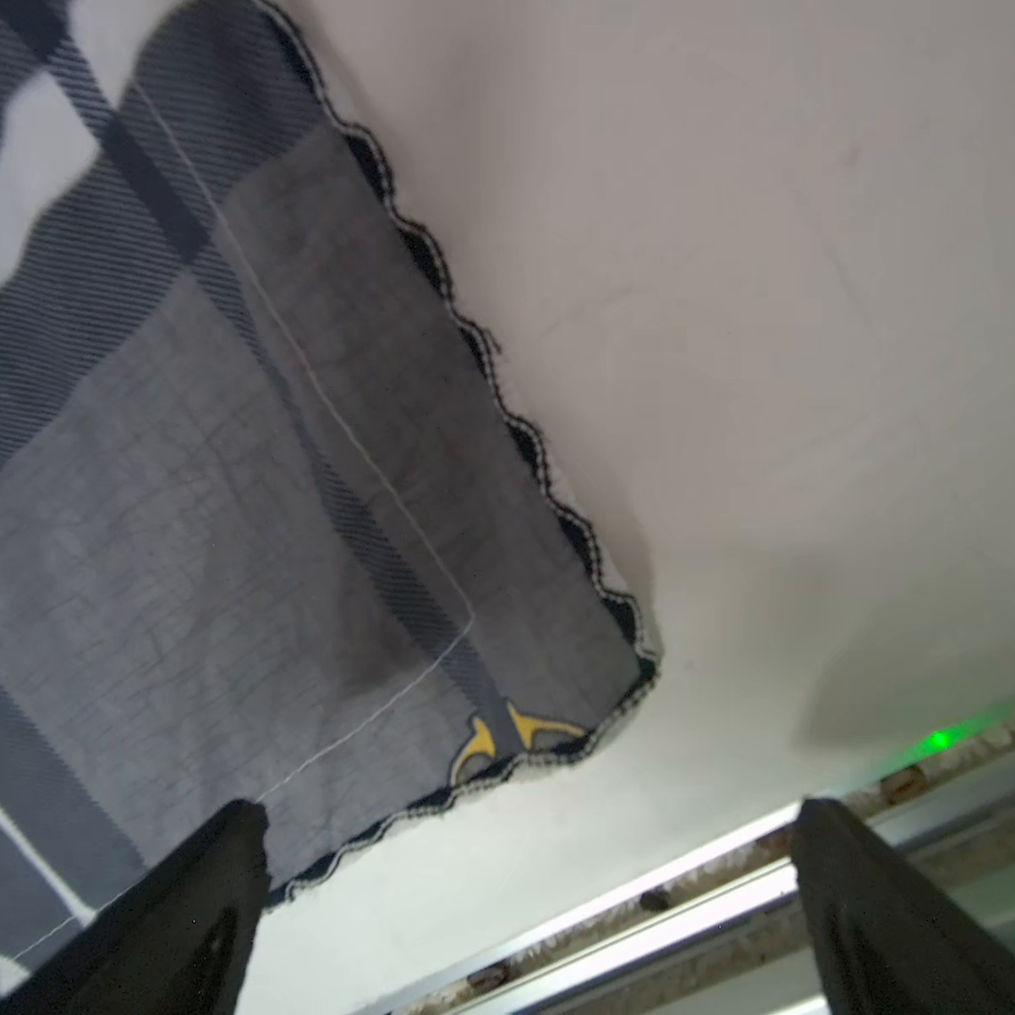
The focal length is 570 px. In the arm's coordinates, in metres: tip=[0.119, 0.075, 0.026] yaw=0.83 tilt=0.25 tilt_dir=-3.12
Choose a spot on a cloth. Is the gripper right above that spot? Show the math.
Cloth: pixel (144, 544)
Spot straight below the gripper: (542, 741)
Gap right in the image ≈ -0.081 m
Gap up in the image ≈ 0.035 m
Image right, in the arm's axes = (cos(yaw), sin(yaw)) = (cos(0.83), sin(0.83)) = (0.675, 0.738)
Image up, in the arm's axes = (-sin(yaw), cos(yaw)) = (-0.738, 0.675)
Move = gap right · image right + gap up · image up = -0.081 · (0.675, 0.738) + 0.035 · (-0.738, 0.675) = (-0.081, -0.036) m
New position = tip + move = (0.119, 0.075) + (-0.081, -0.036) = (0.038, 0.039) m
Distance to move = √((-0.081)² + (-0.036)²) = 0.089 m
Lined up (within 0.02 m)? 0.089 ≥ 0.02, so no
